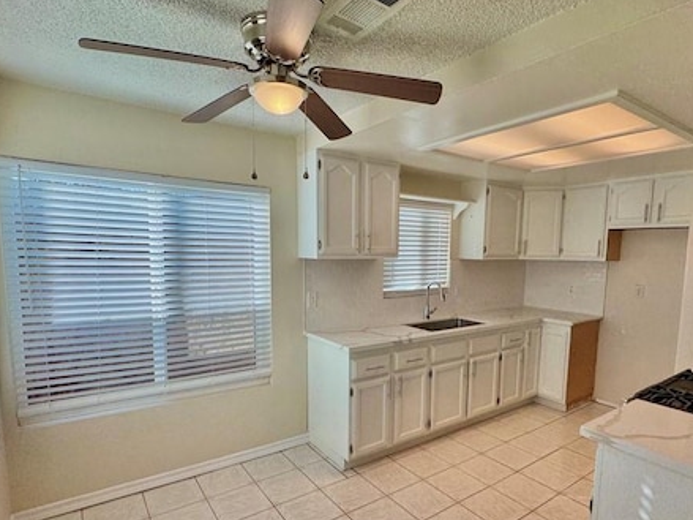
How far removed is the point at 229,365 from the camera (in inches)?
118

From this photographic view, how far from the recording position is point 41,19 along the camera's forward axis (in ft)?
5.76

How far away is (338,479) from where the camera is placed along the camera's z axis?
2.79m

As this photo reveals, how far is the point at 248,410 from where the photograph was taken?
10.1 feet

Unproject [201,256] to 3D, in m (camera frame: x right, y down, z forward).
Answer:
(-0.96, 0.00, 2.90)

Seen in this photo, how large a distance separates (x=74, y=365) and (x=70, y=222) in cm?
83

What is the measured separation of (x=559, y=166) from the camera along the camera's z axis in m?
3.33

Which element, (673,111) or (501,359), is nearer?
(673,111)

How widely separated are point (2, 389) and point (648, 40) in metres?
3.34

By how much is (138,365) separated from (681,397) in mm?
2962

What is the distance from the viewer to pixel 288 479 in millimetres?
2803

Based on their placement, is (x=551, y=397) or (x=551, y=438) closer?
(x=551, y=438)

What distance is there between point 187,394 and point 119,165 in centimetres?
150

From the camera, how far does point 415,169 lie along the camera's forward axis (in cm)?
371

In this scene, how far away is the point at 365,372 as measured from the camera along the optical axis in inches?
114

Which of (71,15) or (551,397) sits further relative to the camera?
(551,397)

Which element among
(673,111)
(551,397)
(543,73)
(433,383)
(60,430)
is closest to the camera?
(543,73)

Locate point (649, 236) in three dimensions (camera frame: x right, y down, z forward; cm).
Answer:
(283, -21, 377)

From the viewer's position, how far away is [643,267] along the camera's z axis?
3.79 m

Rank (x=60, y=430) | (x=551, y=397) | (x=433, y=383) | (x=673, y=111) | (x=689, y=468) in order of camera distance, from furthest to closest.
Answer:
(x=551, y=397)
(x=433, y=383)
(x=60, y=430)
(x=673, y=111)
(x=689, y=468)

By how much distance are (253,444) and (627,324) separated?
11.8ft

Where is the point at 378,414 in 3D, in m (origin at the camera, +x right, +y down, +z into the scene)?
(0.24, 1.14, 2.97)

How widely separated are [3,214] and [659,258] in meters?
4.85
